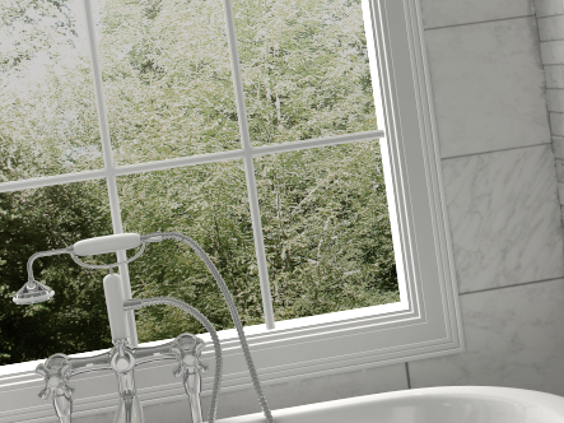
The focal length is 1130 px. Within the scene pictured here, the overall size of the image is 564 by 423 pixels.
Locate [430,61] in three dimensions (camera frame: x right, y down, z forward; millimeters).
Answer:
(418, -419, 3138)

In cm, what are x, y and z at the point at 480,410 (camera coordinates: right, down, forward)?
(49, 49, 286)

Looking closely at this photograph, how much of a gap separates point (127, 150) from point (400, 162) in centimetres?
519

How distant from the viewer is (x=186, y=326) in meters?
8.32

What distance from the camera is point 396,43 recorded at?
3.12 metres

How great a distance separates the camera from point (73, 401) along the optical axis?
9.75 feet

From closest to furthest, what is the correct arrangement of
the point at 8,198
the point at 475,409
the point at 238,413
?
1. the point at 475,409
2. the point at 238,413
3. the point at 8,198

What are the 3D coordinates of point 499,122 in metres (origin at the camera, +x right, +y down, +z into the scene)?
(0.62, -0.25, 3.18)

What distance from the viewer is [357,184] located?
835 cm

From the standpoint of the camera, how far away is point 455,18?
10.3ft

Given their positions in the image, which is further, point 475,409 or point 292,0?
point 292,0

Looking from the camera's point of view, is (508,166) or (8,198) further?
(8,198)

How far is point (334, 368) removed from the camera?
320 cm

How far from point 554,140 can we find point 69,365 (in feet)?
4.78

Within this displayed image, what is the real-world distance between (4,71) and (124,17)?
0.93m

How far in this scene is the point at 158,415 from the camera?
10.4ft

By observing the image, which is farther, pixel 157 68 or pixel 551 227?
pixel 157 68

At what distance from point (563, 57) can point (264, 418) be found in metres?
1.23

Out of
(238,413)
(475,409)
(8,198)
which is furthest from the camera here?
(8,198)

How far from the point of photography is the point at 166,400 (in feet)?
10.4

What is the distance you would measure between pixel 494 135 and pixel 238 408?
1041mm

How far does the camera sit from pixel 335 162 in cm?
831

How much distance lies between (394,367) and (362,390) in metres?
0.11
